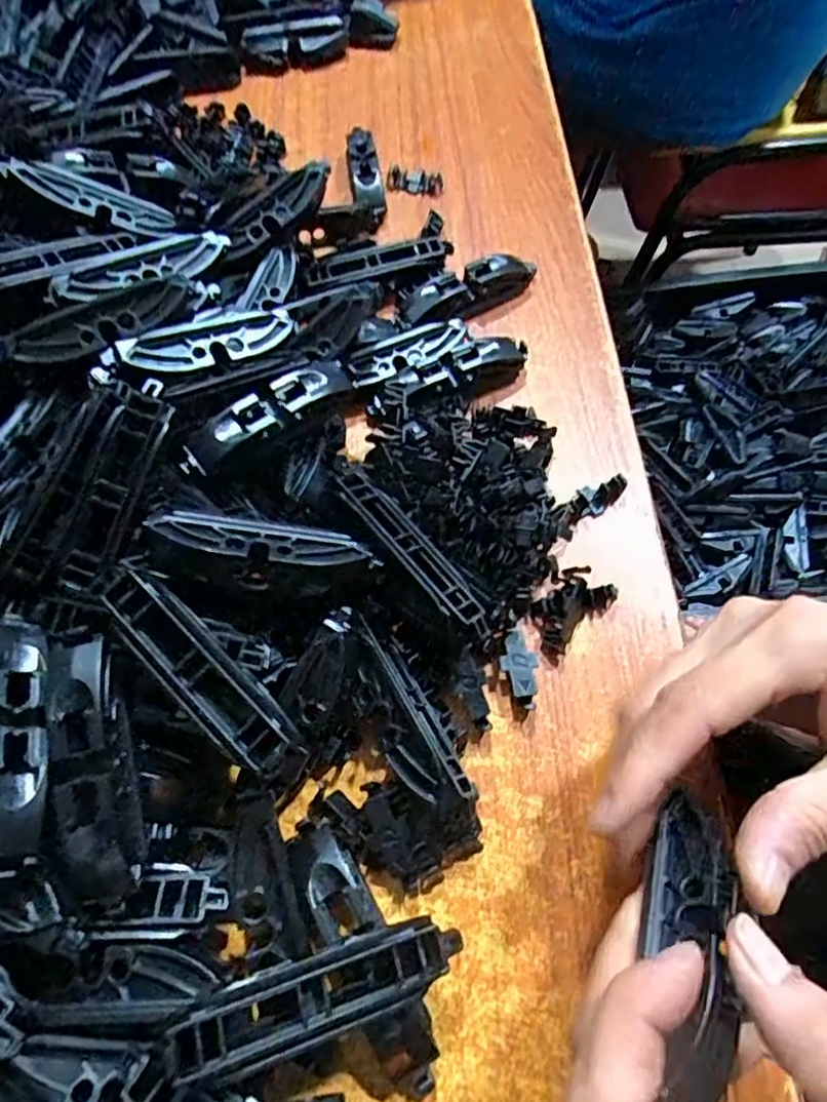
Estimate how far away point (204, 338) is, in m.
0.26
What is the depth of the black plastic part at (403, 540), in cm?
22.9
